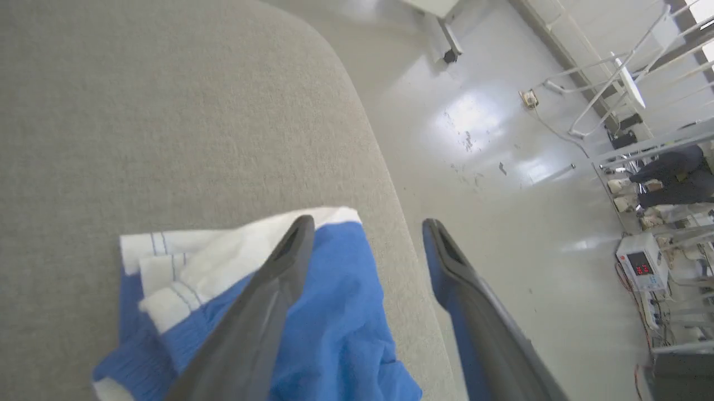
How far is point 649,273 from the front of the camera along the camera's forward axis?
5.420ft

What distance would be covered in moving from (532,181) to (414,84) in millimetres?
829

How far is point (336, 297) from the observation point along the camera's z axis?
19.3 centimetres

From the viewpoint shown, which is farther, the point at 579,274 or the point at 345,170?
the point at 579,274

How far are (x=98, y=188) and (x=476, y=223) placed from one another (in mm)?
1095

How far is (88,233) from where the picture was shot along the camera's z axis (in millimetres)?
137

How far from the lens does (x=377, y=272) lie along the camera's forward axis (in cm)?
23.3

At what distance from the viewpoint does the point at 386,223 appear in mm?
262

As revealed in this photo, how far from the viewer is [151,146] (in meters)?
0.171

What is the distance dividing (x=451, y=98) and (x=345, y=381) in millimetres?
1301

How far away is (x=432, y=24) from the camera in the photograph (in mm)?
1393

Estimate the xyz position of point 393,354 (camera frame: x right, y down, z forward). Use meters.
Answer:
(0.028, 0.117, 0.207)

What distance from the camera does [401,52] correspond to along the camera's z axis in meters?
1.153

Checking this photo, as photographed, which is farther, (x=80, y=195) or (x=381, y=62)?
(x=381, y=62)

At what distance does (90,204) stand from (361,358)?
186 mm

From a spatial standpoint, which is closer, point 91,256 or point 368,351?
point 91,256

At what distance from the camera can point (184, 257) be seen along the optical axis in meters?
0.157

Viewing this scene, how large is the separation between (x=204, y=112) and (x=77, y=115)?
0.234 ft

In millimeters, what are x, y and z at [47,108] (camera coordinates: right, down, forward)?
(-176, -52, 148)

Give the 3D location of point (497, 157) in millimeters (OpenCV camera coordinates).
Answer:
(671, -201, 1313)

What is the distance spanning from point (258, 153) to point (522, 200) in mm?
1393

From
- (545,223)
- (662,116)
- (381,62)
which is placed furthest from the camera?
(662,116)

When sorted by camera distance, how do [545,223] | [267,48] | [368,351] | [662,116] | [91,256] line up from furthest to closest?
1. [662,116]
2. [545,223]
3. [267,48]
4. [368,351]
5. [91,256]
